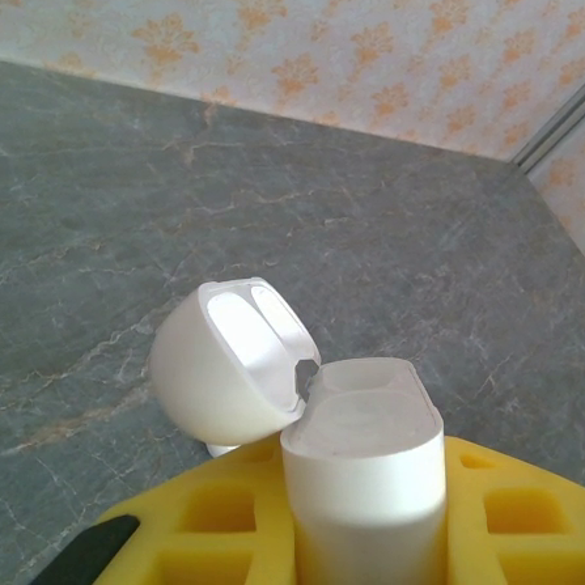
In the real world, how wide is the lid at (228, 352)? Approximately 2.1 cm.
